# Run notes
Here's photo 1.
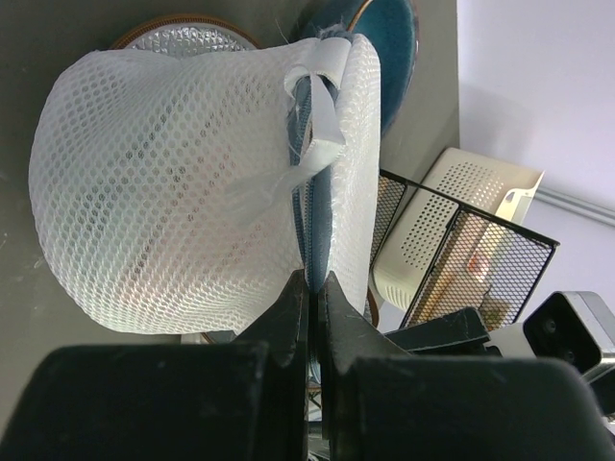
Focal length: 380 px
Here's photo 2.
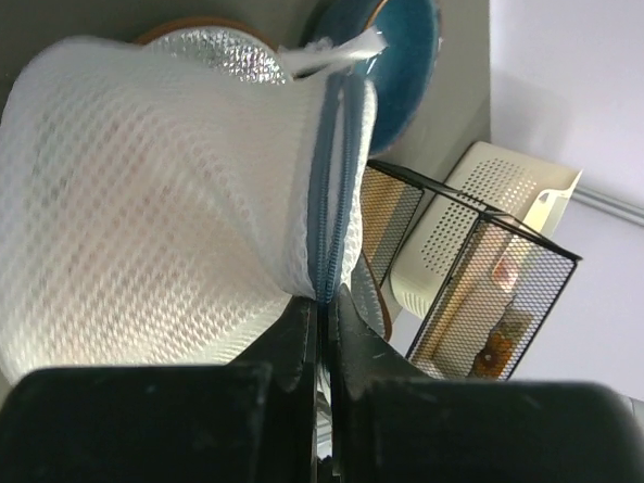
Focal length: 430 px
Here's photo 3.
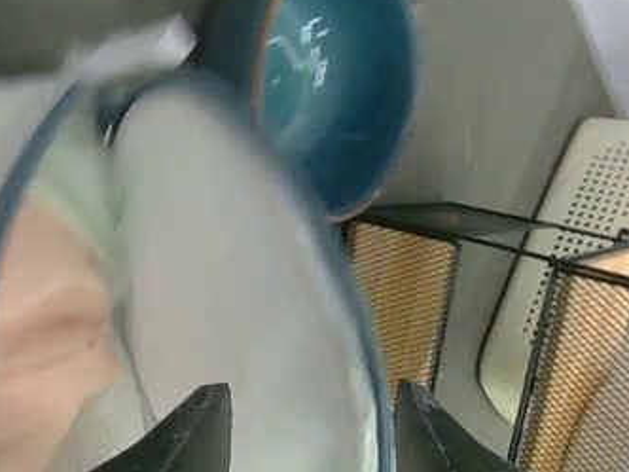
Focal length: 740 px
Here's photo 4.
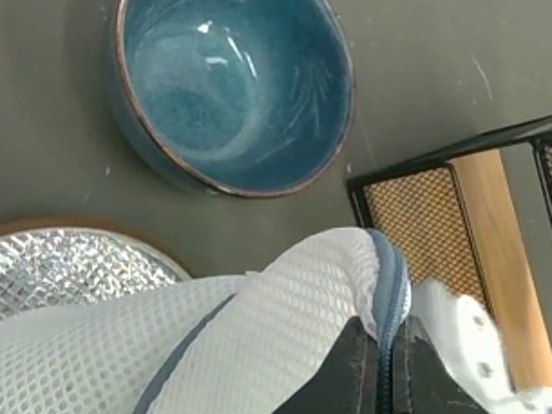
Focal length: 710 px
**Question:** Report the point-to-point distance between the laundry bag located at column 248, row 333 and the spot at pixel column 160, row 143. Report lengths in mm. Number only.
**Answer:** 171

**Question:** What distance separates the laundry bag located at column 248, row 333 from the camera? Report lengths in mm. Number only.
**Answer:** 186

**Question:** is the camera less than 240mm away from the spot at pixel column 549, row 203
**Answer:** no

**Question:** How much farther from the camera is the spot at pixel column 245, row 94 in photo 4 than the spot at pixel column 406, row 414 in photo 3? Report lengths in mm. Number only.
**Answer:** 308

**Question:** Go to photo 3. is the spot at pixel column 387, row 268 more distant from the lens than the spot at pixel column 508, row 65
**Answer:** no

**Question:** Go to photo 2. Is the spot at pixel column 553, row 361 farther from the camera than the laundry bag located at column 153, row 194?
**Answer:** yes

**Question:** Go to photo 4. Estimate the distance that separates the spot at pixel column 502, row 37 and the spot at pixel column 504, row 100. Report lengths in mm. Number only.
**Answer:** 58

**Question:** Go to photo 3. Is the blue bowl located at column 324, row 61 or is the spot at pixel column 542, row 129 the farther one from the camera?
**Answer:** spot at pixel column 542, row 129

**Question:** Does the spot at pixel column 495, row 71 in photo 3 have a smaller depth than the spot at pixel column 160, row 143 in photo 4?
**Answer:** no

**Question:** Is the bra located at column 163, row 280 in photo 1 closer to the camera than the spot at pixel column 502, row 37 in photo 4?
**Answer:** yes

